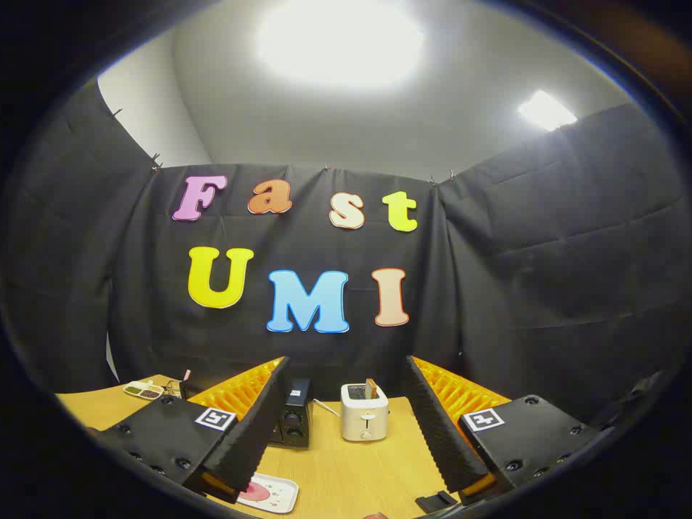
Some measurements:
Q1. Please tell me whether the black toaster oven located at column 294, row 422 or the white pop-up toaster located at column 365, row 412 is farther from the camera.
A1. the white pop-up toaster

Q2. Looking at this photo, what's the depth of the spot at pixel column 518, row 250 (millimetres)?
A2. 715 millimetres

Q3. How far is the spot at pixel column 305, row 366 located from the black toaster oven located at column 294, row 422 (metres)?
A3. 0.507 metres

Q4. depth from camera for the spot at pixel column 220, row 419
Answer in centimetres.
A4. 6.0 centimetres

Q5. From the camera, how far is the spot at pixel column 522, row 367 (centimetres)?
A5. 55.9 centimetres

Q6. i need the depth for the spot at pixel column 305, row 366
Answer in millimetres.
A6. 886 millimetres

